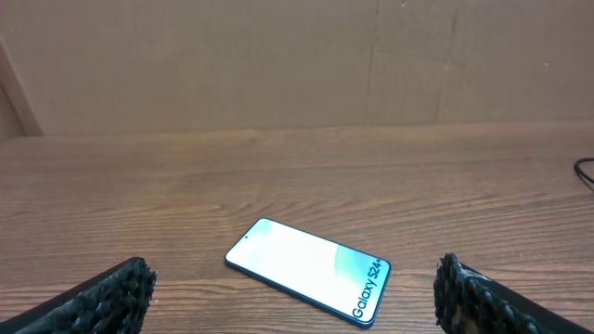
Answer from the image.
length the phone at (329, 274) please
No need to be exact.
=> Looks like 15 centimeters.
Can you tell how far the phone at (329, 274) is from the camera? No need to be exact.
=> I'd estimate 28 centimeters.
